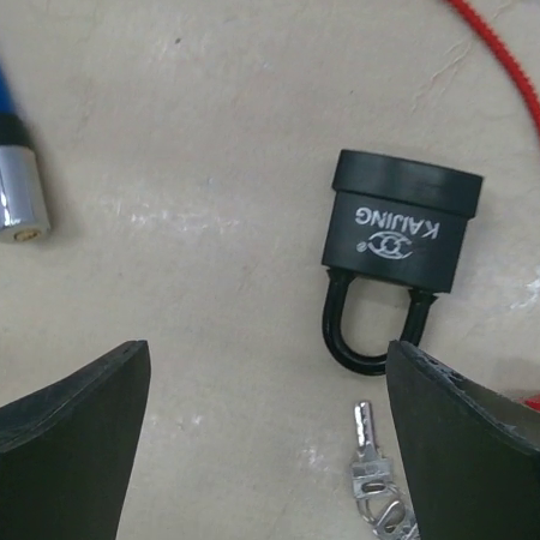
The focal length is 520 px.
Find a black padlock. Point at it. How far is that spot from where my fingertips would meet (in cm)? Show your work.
Where the fingertips would meet: at (265, 358), depth ≈ 14.8 cm
Black padlock: at (406, 204), depth ≈ 20.0 cm
Forward = object depth - fingertip depth = 20.0 - 14.8 = 5.2 cm
Right of the fingertips ≈ 5.3 cm
Down from the fingertips ≈ -5.0 cm
Straight-line distance = sqrt(forward^2 + right^2 + down^2) = sqrt(5.2^2 + 5.3^2 + (-5.0)^2) = 9.0 cm
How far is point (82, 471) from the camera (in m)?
0.094
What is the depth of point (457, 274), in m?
0.221
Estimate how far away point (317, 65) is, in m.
0.235
